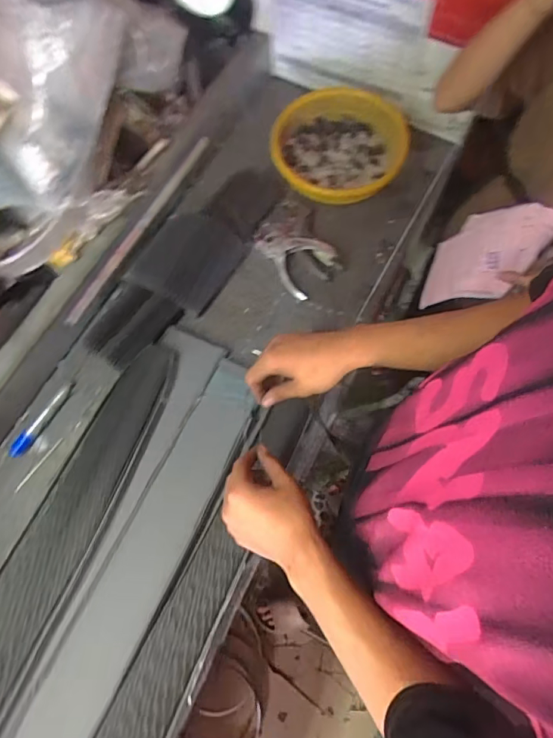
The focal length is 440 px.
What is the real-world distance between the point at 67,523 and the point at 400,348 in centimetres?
49.0

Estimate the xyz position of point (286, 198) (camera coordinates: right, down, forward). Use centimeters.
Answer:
(1.9, -31.2, 80.9)

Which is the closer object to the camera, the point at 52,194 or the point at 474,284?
the point at 52,194

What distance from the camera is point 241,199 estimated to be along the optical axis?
0.774 m

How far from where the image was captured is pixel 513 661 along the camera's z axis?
0.695 ft

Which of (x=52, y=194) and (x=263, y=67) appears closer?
(x=52, y=194)

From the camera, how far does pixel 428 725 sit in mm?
332

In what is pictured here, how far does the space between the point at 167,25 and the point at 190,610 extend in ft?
2.914

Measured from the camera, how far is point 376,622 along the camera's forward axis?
1.316ft

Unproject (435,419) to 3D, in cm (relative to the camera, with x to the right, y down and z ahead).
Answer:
(13.6, 4.3, 37.8)

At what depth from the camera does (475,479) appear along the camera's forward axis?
286mm

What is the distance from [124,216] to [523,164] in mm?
630

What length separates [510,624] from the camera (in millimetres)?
218

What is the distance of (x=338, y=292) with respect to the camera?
2.451 feet

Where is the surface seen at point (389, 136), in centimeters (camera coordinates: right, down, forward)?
(23.9, -49.3, 93.9)

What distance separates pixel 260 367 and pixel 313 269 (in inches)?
10.95

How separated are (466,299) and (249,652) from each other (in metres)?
1.176

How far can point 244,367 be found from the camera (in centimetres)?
68.0

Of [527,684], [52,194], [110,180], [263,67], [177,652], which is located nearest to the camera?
[527,684]

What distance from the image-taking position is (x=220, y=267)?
0.752 meters

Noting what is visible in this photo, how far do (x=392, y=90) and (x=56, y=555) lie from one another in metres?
0.961

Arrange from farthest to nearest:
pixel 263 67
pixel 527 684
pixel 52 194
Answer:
pixel 263 67
pixel 52 194
pixel 527 684

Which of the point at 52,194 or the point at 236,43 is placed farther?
the point at 236,43
